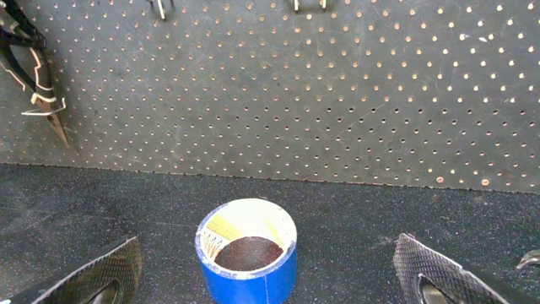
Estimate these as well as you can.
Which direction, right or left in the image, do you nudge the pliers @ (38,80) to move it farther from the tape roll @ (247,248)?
left
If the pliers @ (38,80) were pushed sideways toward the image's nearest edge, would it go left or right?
left
